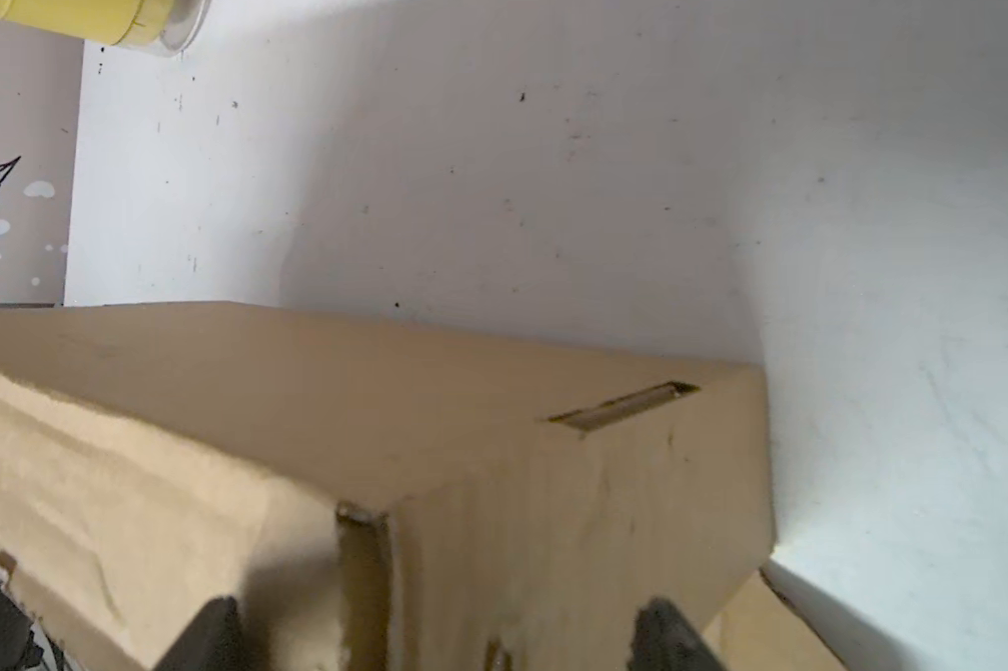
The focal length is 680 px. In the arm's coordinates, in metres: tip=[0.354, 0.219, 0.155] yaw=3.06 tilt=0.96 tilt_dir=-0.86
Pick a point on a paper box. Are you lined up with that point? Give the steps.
Paper box: pixel (575, 540)
Spot straight below the gripper: (433, 632)
Gap right in the picture ≈ 0.006 m
Gap up in the picture ≈ 0.008 m
Picture right, in the arm's axes = (cos(yaw), sin(yaw)) = (cos(3.06), sin(3.06)) = (-0.997, 0.082)
Picture up, in the arm's axes = (-sin(yaw), cos(yaw)) = (-0.082, -0.997)
Move = gap right × picture right + gap up × picture up = 0.006 × (-0.997, 0.082) + 0.008 × (-0.082, -0.997) = (-0.007, -0.007) m
Target = tip + move = (0.354, 0.219) + (-0.007, -0.007) = (0.347, 0.212) m
Distance to move = √((-0.007)² + (-0.007)²) = 0.010 m
Lined up (within 0.02 m)? 0.010 < 0.02, so yes
